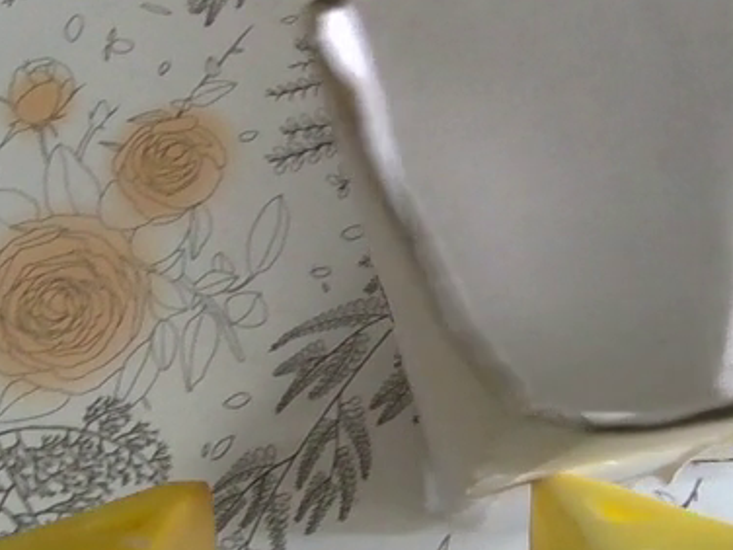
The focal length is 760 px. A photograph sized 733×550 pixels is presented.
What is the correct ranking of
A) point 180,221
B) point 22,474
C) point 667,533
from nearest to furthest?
1. point 667,533
2. point 22,474
3. point 180,221

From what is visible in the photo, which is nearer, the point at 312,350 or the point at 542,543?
the point at 542,543

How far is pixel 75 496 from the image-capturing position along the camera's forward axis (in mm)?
157

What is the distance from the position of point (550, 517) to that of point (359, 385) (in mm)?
86

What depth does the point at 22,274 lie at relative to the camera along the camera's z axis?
17.2 centimetres

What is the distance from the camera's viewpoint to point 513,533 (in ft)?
0.526

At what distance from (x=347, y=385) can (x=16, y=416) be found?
0.232ft

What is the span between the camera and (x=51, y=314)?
169 millimetres

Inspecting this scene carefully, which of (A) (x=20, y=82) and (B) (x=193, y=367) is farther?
(A) (x=20, y=82)

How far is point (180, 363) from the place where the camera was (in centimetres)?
16.8

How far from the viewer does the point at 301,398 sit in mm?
167

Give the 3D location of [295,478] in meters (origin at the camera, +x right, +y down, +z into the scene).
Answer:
(-0.015, 0.042, 0.161)

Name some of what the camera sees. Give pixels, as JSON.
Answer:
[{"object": "box", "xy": [570, 158]}]

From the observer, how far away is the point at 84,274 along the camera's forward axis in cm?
17.3

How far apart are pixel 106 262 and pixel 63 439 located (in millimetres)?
40

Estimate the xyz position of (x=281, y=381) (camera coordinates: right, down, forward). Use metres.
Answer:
(-0.019, 0.023, 0.168)

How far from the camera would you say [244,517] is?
0.517 ft

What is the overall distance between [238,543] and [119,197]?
83 millimetres
